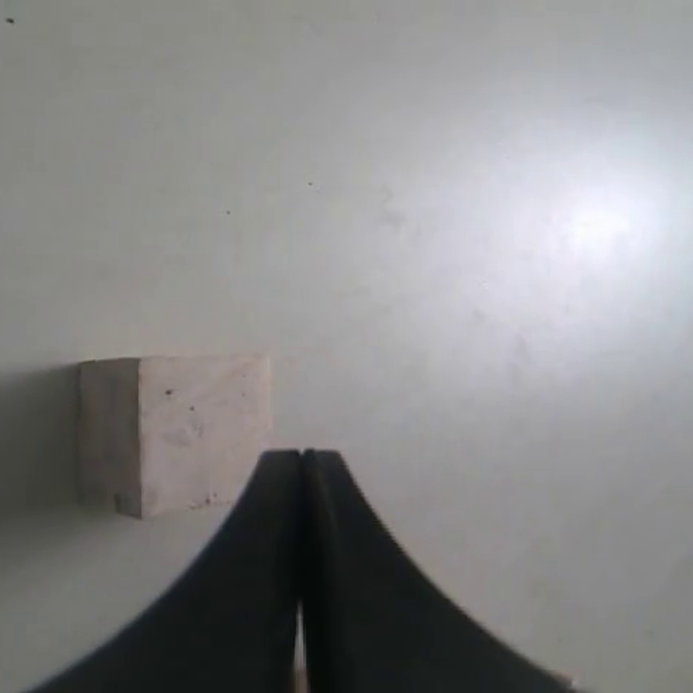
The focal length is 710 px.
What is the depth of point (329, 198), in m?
0.275
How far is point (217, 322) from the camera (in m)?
0.238
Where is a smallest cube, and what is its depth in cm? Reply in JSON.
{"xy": [173, 426], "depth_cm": 17.7}
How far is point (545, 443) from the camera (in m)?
0.343
